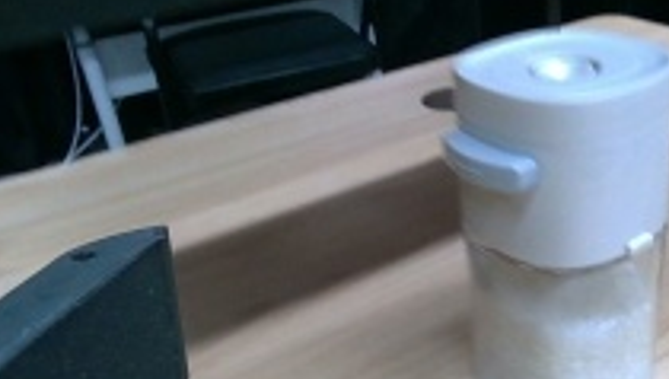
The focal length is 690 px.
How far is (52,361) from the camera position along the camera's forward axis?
7.1cm

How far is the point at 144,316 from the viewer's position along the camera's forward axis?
8.9 centimetres

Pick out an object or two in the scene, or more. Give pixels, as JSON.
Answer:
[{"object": "jar", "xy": [562, 237]}]

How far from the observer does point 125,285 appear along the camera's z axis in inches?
3.34

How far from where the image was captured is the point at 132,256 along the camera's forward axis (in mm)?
87

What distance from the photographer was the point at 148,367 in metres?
0.089

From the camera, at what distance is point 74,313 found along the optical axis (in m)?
0.075

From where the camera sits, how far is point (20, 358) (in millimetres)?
67

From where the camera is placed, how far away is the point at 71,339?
74 mm
